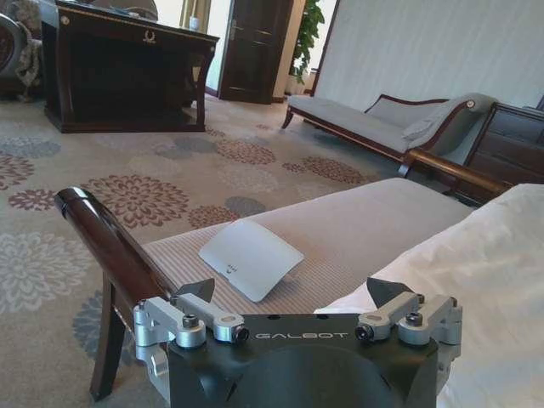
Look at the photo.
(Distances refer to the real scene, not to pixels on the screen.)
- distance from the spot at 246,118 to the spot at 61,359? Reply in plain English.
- The distance of the spot at 246,118 from the spot at 61,359 is about 330 cm.
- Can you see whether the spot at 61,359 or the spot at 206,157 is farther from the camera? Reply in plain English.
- Between the spot at 206,157 and the spot at 61,359, the one that lies farther from the camera is the spot at 206,157.
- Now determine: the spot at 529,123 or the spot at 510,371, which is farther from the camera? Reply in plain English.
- Of the spot at 529,123 and the spot at 510,371, the more distant from the viewpoint is the spot at 529,123.
